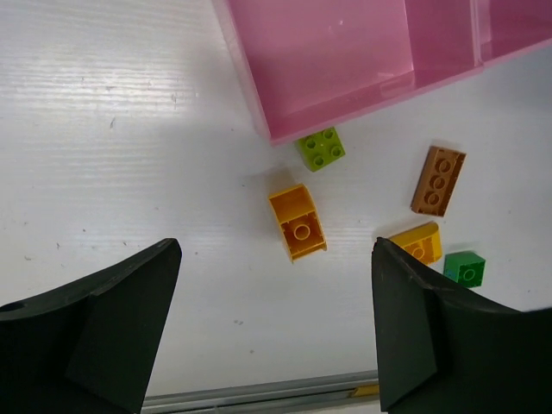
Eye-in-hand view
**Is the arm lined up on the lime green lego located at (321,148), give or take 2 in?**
no

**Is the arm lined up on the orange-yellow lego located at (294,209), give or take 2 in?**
no

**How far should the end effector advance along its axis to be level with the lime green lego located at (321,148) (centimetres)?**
13.0

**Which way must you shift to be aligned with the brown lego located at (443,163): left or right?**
right

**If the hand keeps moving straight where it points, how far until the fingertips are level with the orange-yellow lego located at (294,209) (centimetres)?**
9.0

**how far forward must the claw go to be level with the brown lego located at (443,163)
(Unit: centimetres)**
15.3

